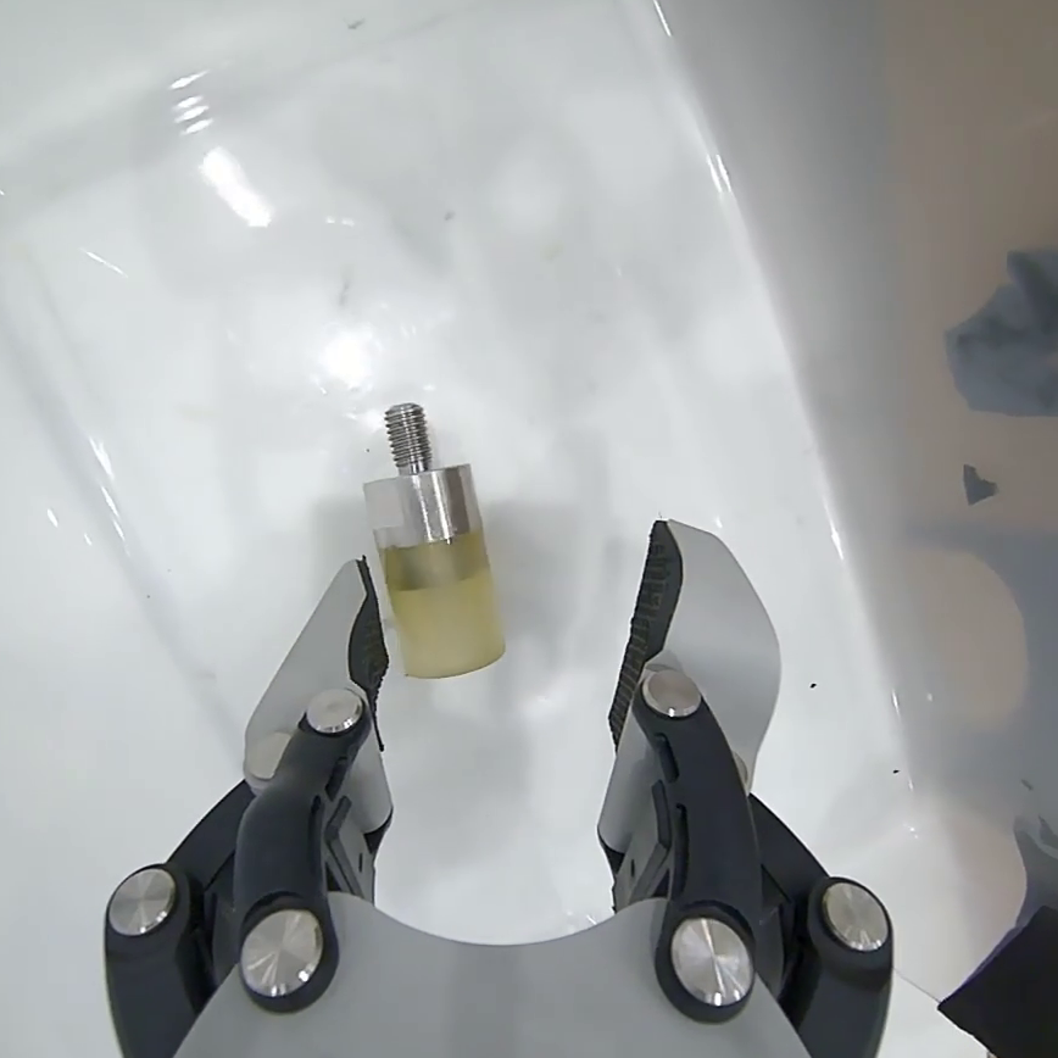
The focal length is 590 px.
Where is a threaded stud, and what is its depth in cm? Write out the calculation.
Position in the image: (435, 578)
Endpoints: (400, 404), (458, 674)
Apparent span = sqrt((458 - 400)^2 + (674 - 404)^2) = 276 px
Physical span ≈ 6.2 cm
Distance from the camera = focal length * physical span / apparent span = 590 * 6.2 / 276 = 13.3 cm
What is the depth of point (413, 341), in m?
0.140
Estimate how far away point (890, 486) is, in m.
0.139
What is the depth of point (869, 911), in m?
0.065
